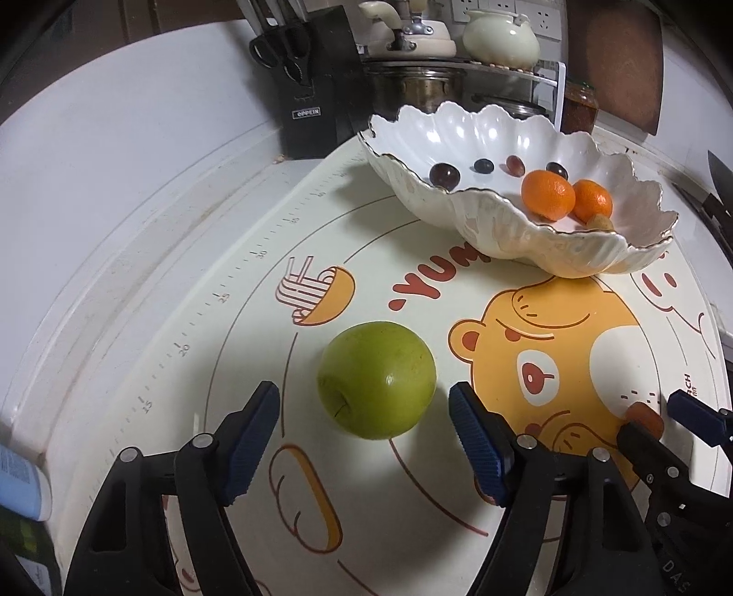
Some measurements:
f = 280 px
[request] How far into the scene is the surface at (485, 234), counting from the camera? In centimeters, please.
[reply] Its depth is about 13.2 centimeters.
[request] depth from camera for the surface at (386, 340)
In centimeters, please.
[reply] Its depth is about 10.3 centimeters.
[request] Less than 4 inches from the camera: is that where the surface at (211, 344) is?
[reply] No.
